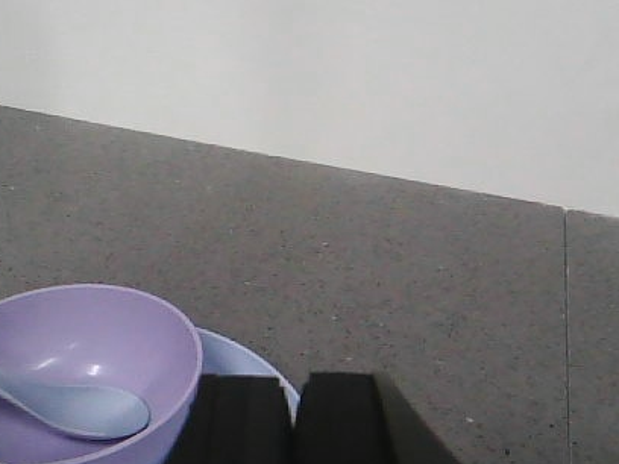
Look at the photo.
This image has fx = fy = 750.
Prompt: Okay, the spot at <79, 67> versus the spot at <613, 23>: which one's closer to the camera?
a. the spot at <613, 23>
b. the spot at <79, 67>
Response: a

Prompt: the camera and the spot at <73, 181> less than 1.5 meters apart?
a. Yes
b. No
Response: a

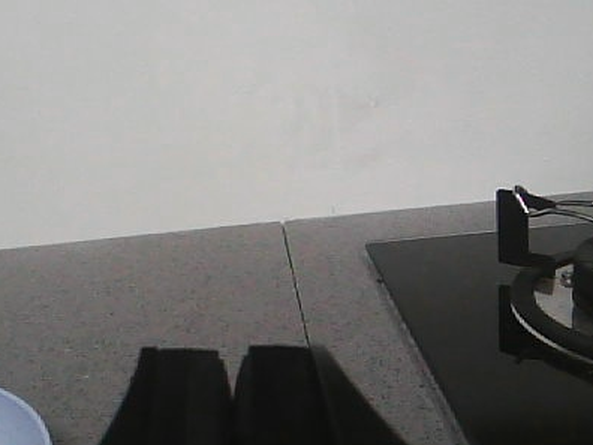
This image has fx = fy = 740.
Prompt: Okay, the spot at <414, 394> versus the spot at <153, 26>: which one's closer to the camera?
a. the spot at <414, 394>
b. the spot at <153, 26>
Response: a

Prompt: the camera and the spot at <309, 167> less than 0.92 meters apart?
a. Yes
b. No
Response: a

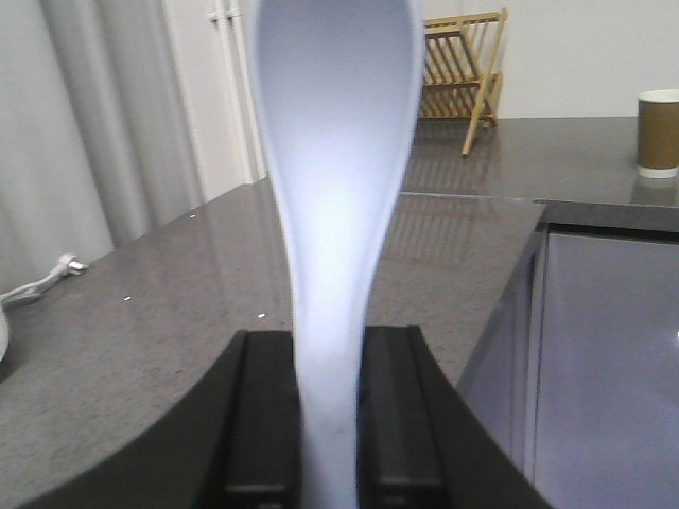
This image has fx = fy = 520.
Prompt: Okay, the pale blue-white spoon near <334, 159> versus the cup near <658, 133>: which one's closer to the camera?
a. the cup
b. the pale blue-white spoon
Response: b

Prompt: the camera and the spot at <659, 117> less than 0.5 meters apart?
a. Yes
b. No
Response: b

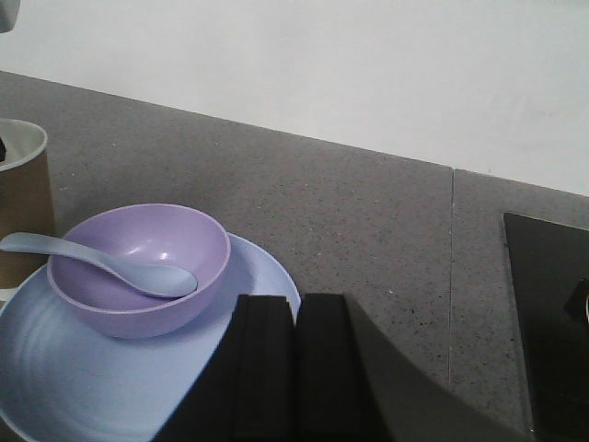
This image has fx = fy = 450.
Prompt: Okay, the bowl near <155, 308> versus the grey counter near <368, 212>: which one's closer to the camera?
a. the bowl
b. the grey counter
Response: a

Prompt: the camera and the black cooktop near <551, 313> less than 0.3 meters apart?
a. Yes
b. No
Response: b

